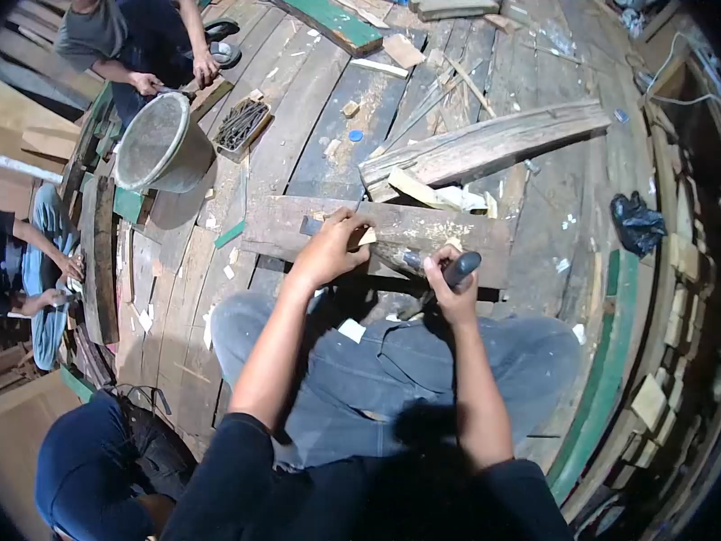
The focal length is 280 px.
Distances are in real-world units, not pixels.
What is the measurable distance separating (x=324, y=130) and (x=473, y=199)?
1.370 ft

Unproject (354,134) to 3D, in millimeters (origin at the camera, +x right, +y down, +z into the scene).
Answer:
(-13, -349, 650)

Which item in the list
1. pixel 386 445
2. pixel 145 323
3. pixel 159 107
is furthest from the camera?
pixel 145 323

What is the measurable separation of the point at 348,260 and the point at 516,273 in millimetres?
447

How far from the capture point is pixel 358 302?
0.619 metres

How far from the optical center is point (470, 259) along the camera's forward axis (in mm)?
291

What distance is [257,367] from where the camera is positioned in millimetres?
325

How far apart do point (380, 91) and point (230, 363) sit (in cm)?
74.6

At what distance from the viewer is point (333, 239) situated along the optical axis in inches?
14.74

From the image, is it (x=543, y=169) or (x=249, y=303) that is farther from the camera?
(x=543, y=169)

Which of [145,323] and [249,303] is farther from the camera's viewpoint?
[145,323]

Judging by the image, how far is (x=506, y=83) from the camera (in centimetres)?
62.5

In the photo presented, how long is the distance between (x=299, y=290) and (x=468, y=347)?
24.6cm

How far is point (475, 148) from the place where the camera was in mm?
564

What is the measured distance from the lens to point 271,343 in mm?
337

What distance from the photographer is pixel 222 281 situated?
66.4 cm

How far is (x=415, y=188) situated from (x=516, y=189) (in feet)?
0.963

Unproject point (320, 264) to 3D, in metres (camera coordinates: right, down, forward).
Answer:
(-0.053, -0.008, 0.364)

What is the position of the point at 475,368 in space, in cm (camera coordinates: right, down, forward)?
(16.4, 13.9, 35.2)

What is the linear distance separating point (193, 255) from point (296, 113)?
49.8cm

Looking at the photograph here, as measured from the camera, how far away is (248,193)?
2.194 feet

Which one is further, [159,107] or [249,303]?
[159,107]

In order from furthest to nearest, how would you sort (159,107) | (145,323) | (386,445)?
(145,323)
(159,107)
(386,445)
